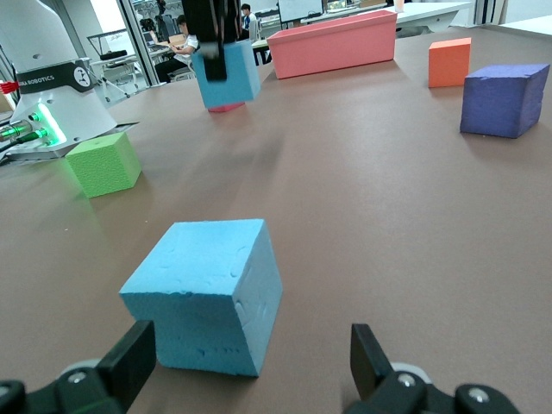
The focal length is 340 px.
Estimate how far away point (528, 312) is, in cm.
17.5
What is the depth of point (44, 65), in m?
0.604
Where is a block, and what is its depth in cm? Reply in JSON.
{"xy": [208, 285], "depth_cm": 15.2}
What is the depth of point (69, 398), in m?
0.096
